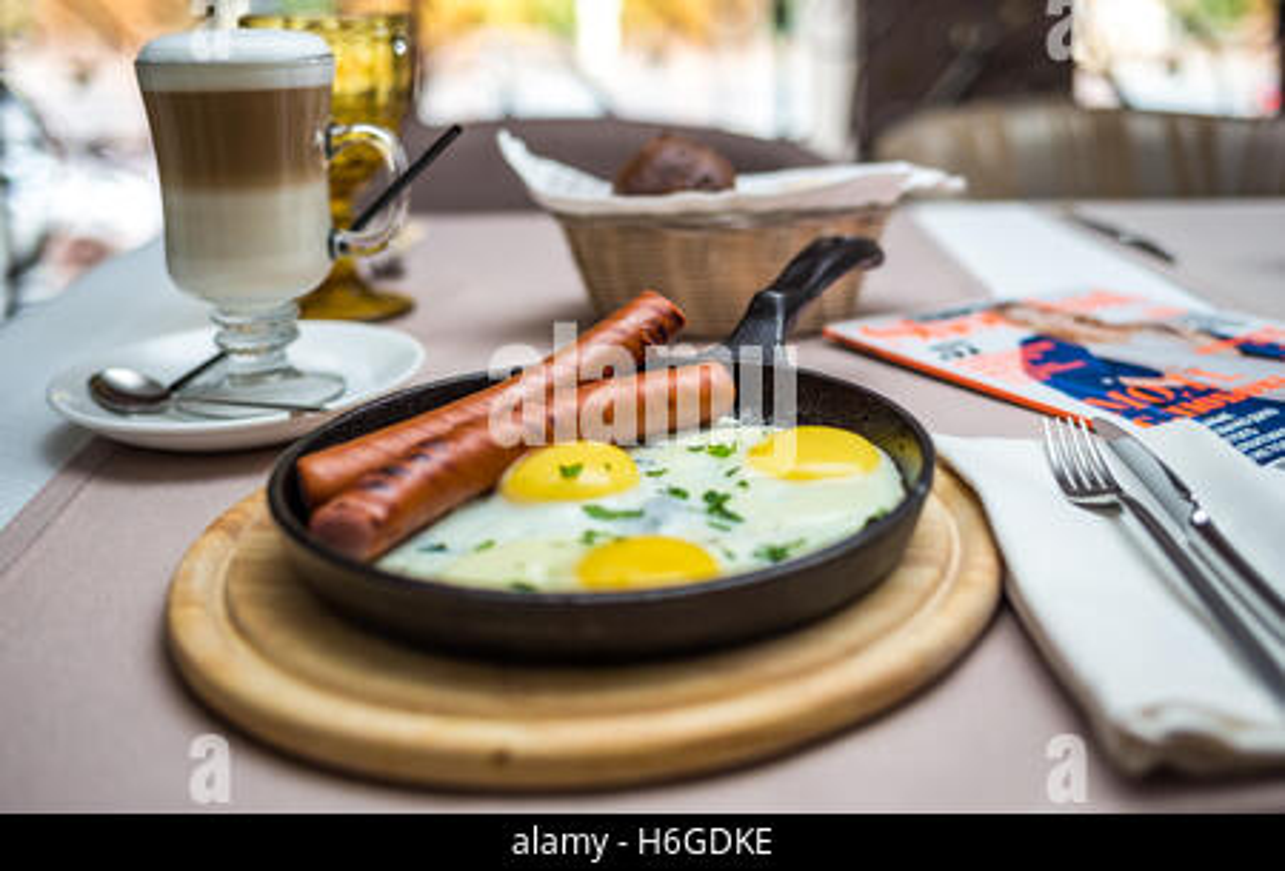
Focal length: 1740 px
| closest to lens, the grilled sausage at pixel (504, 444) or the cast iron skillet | the cast iron skillet |
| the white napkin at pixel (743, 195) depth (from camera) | 864 mm |
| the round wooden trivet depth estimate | 510 mm |
